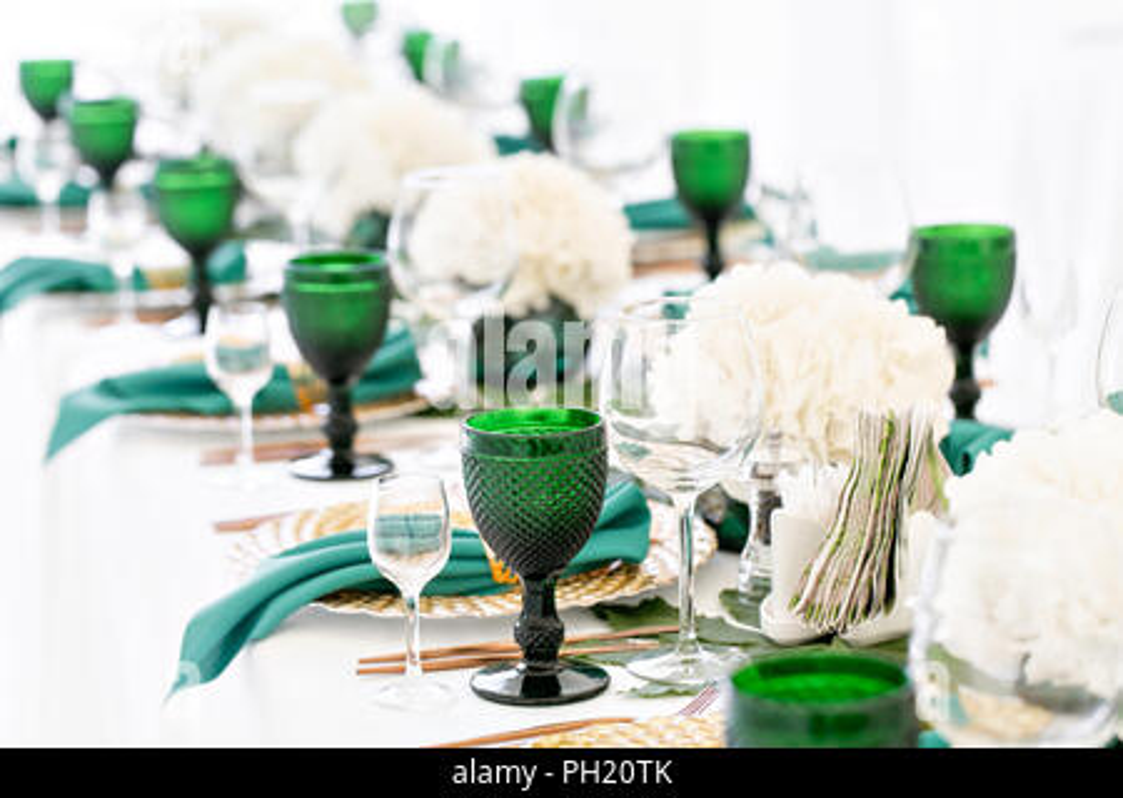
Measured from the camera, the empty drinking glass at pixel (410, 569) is 155 cm away.
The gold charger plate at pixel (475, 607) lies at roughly 167 cm from the camera.
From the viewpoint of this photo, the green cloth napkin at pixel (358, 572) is 167 cm away.
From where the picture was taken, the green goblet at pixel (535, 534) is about 154 cm away.
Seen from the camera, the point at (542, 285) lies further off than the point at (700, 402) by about 71 cm.
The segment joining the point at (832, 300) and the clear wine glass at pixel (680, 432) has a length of 17 cm.
